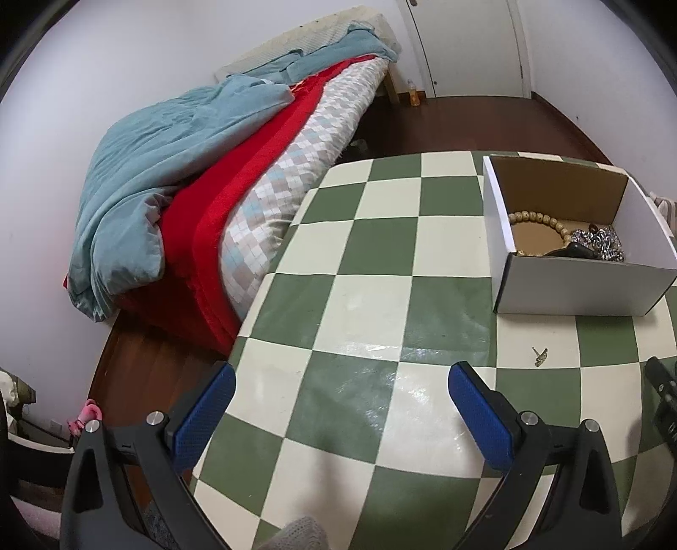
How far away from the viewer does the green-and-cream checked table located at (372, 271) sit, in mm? approx. 247 mm
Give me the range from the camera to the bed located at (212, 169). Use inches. approx. 18.7 in
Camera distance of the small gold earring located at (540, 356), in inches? approx. 5.8 in
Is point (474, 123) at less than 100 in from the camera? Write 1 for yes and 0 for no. 1
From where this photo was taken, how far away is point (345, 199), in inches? approx. 13.0 in
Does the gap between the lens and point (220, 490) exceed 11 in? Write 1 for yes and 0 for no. 0
